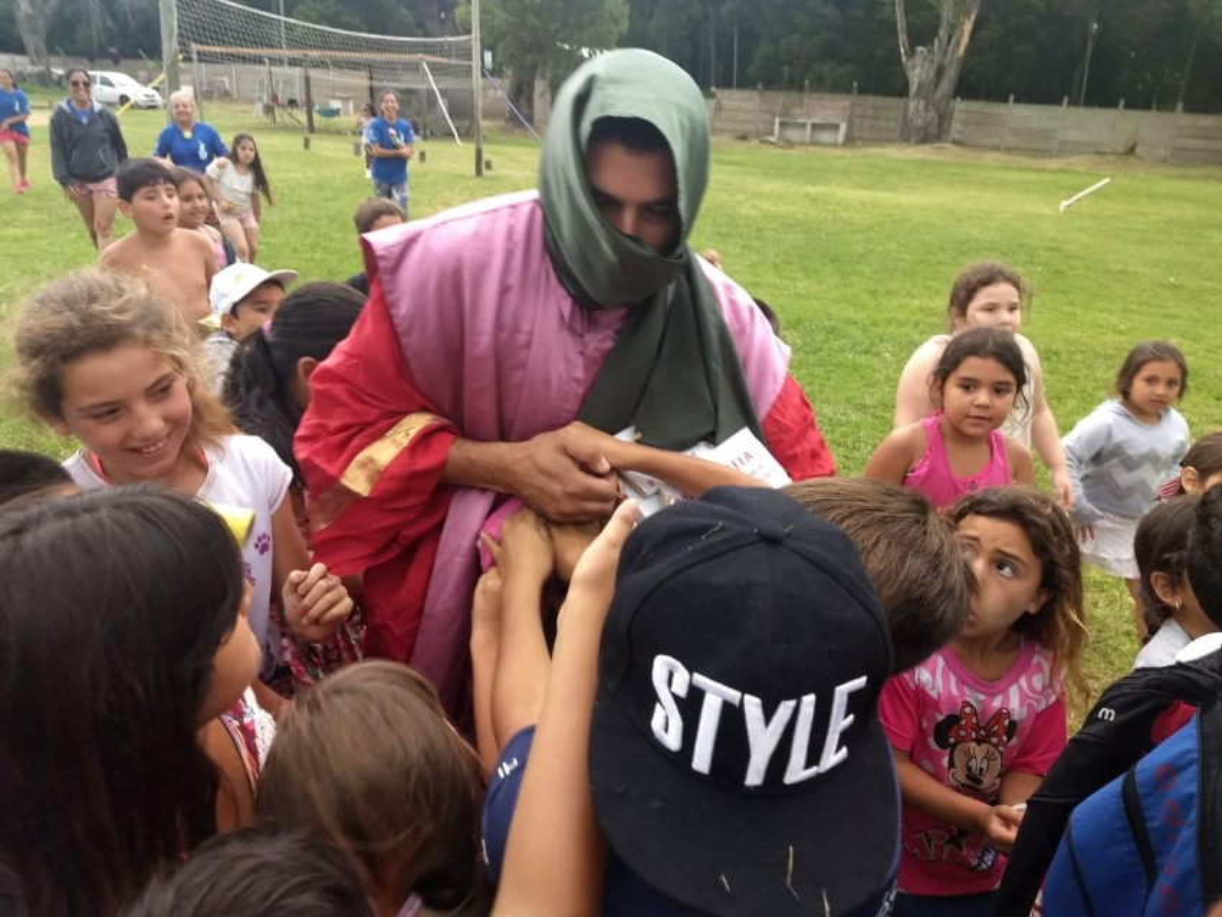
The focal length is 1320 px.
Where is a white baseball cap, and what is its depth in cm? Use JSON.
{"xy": [242, 285], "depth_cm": 265.8}
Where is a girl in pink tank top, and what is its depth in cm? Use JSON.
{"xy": [962, 424], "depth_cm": 226.9}
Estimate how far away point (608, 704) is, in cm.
119.5
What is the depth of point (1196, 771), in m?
1.25
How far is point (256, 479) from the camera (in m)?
1.72
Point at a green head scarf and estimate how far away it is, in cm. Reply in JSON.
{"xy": [626, 270], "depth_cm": 139.2}
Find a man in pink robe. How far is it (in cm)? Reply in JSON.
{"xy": [532, 361], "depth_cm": 142.3}
